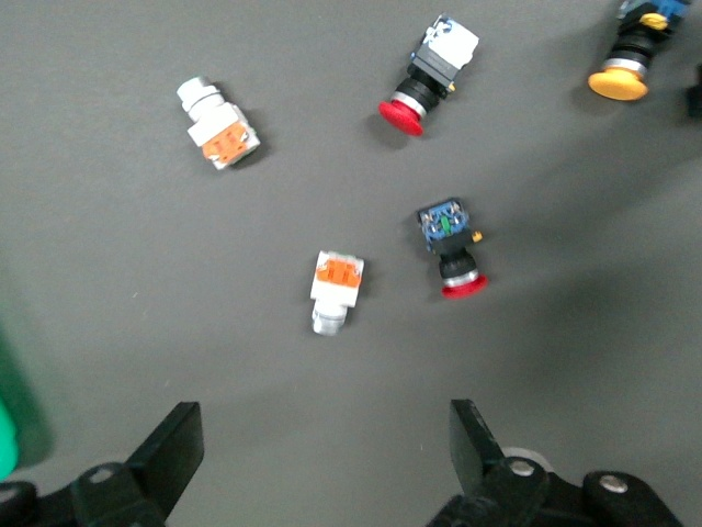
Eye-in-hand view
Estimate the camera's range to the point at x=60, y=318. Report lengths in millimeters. 373 millimeters
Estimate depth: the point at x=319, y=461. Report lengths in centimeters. 41 centimeters
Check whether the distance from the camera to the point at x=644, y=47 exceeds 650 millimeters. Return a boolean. false
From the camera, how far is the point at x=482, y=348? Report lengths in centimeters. 38 centimeters
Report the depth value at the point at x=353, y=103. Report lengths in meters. 0.33 meters
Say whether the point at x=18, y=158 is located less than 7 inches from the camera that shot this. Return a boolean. false
